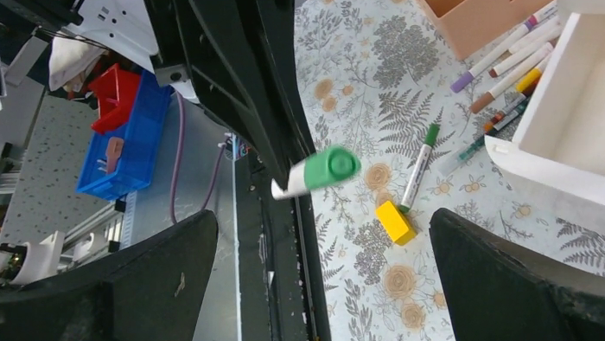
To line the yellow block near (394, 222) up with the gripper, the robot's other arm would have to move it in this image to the left.
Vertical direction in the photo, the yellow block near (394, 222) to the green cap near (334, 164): up.
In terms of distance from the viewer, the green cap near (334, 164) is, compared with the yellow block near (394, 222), closer.
